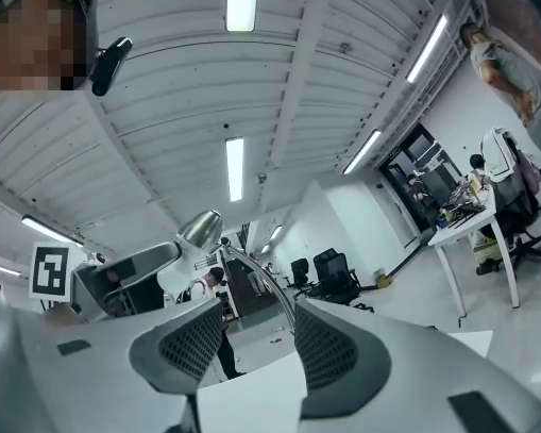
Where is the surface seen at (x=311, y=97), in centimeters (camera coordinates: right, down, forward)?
(58.8, -162.5, 190.3)

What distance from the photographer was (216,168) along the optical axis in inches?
93.86

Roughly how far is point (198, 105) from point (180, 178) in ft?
3.79

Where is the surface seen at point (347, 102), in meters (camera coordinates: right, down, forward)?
(1.252, -1.818, 2.176)

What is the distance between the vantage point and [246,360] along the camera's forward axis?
7.062 feet

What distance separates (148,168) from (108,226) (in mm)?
1649

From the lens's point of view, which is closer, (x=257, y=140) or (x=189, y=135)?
(x=189, y=135)

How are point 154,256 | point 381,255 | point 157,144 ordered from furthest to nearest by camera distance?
point 381,255, point 157,144, point 154,256

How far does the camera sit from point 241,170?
2057 mm

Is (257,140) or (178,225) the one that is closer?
(257,140)

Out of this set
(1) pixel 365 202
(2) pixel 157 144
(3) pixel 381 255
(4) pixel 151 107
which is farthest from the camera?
(1) pixel 365 202

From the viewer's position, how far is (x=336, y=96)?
200.3 cm

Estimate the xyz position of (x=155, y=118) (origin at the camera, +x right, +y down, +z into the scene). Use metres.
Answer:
(-1.187, -1.040, 1.305)

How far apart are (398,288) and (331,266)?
125.0cm

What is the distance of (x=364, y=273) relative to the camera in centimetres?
300.1

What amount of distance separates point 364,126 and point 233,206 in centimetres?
333.8

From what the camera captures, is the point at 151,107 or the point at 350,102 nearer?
the point at 151,107

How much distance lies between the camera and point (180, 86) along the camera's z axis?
1.17m

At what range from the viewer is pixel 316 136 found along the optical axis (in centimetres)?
265.9

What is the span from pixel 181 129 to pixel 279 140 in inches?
53.52

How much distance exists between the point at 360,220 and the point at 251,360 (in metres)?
3.49

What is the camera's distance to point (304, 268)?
4.41 m

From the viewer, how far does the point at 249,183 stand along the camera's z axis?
10.192 ft
